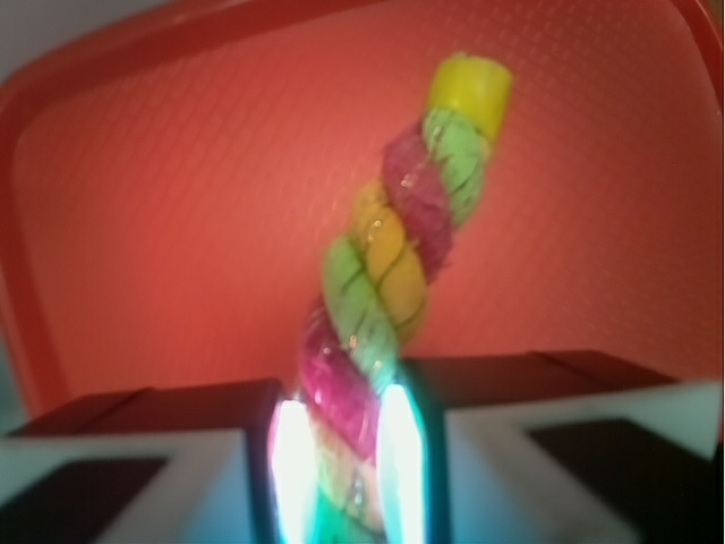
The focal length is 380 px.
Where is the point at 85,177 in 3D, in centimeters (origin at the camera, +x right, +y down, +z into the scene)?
(-13.0, -5.0, 18.0)

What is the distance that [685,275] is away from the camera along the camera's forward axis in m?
0.173

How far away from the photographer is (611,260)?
0.173 meters

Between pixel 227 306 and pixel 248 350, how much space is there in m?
0.024

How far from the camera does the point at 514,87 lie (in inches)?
6.61

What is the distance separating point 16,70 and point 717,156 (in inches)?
14.30

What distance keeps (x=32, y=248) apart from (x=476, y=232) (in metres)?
0.226

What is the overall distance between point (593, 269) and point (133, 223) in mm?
225

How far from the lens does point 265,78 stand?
0.565 ft

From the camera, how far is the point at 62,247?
0.183 meters

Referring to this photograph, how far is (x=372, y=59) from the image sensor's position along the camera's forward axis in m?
0.169

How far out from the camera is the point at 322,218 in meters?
0.176

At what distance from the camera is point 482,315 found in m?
0.177

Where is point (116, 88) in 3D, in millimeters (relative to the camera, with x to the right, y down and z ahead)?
(-113, -93, 176)

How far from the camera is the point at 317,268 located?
17.8 cm

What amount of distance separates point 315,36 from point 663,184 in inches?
7.16

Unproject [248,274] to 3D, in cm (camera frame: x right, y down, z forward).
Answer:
(-4.6, -0.1, 18.0)

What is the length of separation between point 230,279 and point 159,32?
12.2cm
